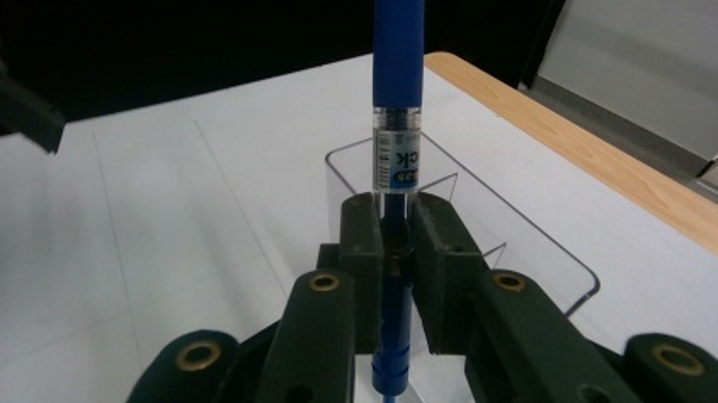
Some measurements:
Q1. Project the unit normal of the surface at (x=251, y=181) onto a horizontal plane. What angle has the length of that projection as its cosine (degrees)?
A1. 90 deg

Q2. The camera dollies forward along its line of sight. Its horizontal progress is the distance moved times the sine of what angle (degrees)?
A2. 45 deg

